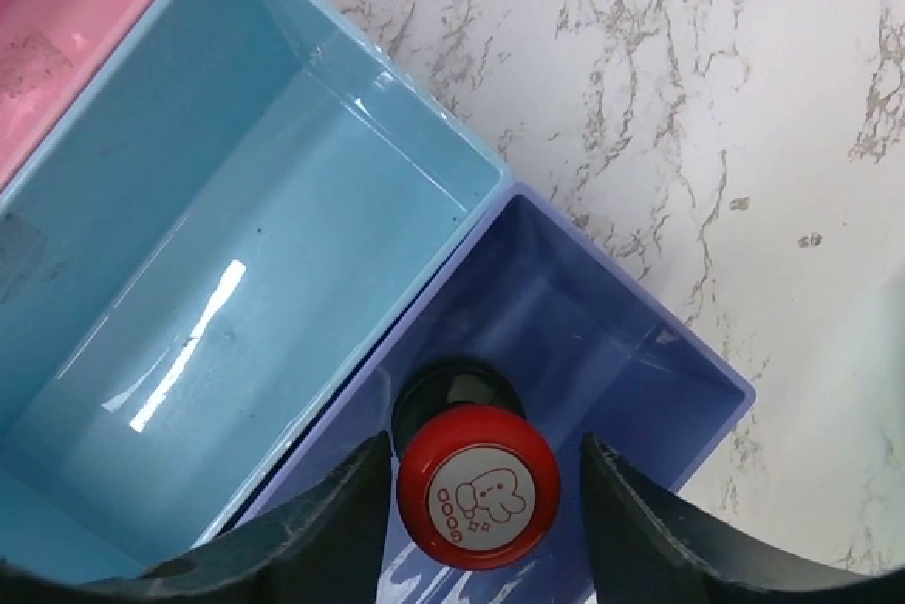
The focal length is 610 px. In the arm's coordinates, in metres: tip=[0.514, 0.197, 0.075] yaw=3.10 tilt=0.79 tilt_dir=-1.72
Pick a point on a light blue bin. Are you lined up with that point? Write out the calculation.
Light blue bin: at (249, 192)
Where the gripper would land if lowered straight down: (484, 452)
Error right in the image ≈ -0.066 m
Error up in the image ≈ 0.072 m
Image right, in the arm's axes = (cos(yaw), sin(yaw)) = (cos(3.10), sin(3.10)) = (-0.999, 0.042)
Image up, in the arm's axes = (-sin(yaw), cos(yaw)) = (-0.042, -0.999)
Move = error right · image right + error up · image up = -0.066 · (-0.999, 0.042) + 0.072 · (-0.042, -0.999) = (0.063, -0.075) m
Target = tip + move = (0.514, 0.197) + (0.063, -0.075) = (0.577, 0.122) m
Distance to move = √(0.063² + (-0.075)²) = 0.098 m
Lined up (within 0.02 m)? 0.098 ≥ 0.02, so no
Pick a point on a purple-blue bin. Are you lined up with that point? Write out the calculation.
Purple-blue bin: at (528, 298)
Where the gripper would land if lowered straight down: (484, 452)
Error right in the image ≈ 0.020 m
Error up in the image ≈ 0.040 m
Image right, in the arm's axes = (cos(yaw), sin(yaw)) = (cos(3.10), sin(3.10)) = (-0.999, 0.042)
Image up, in the arm's axes = (-sin(yaw), cos(yaw)) = (-0.042, -0.999)
Move = error right · image right + error up · image up = 0.020 · (-0.999, 0.042) + 0.040 · (-0.042, -0.999) = (-0.022, -0.039) m
Target = tip + move = (0.514, 0.197) + (-0.022, -0.039) = (0.492, 0.158) m
Distance to move = √((-0.022)² + (-0.039)²) = 0.045 m
Lined up (within 0.02 m)? 0.045 ≥ 0.02, so no
